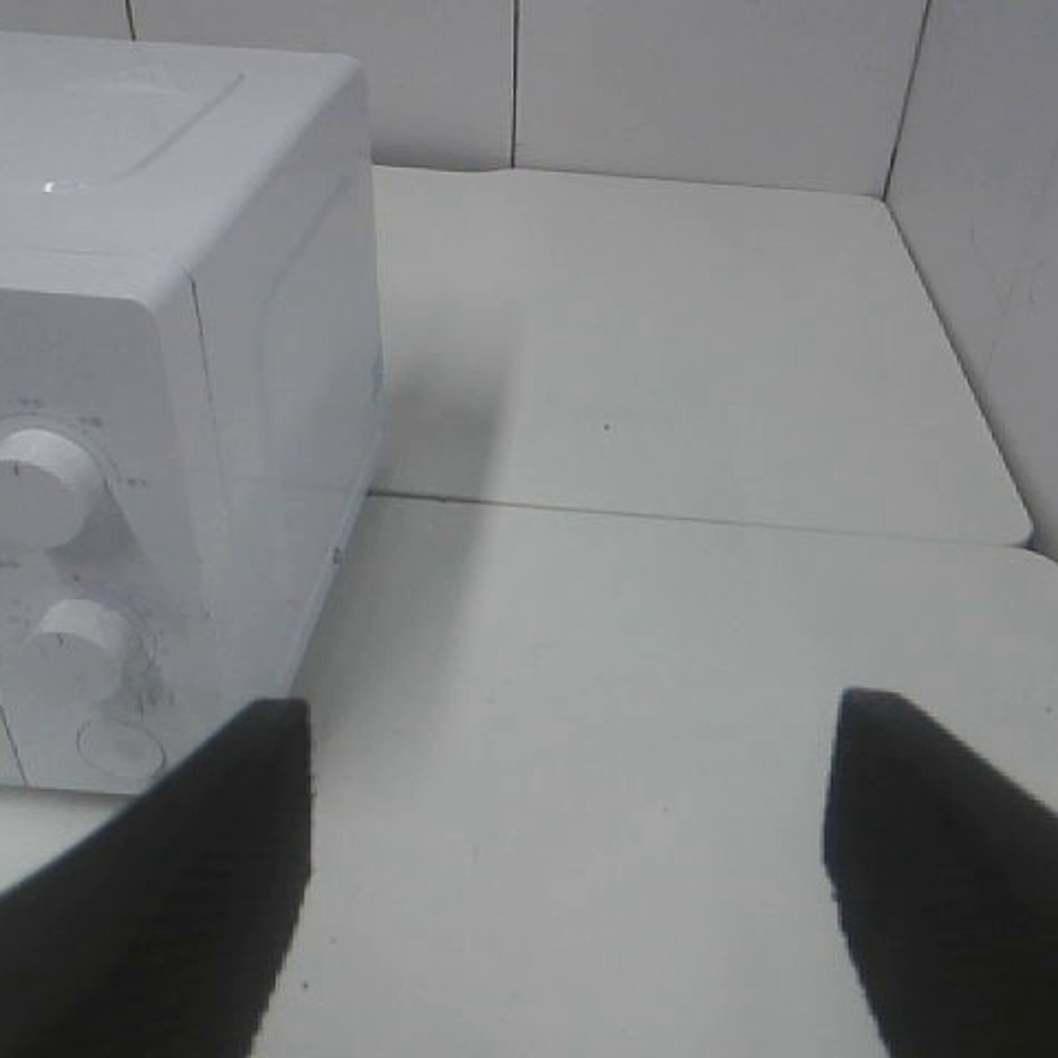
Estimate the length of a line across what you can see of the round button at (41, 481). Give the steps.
Physical size ≈ 3.9 cm
Edge pixels: (7, 538), (66, 440)
Apparent size = √((66 - 7)² + (538 - 440)²) = 114 px
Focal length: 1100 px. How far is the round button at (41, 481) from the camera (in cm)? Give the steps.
Distance = focal length × physical size / apparent size = 1100 × 3.9 / 114 = 37.6 cm
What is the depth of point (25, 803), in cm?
47.7
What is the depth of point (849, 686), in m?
0.56
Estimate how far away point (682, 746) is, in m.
0.52
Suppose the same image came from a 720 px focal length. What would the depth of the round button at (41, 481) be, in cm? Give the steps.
Distance = focal length × physical size / apparent size = 720 × 3.9 / 114 = 24.6 cm
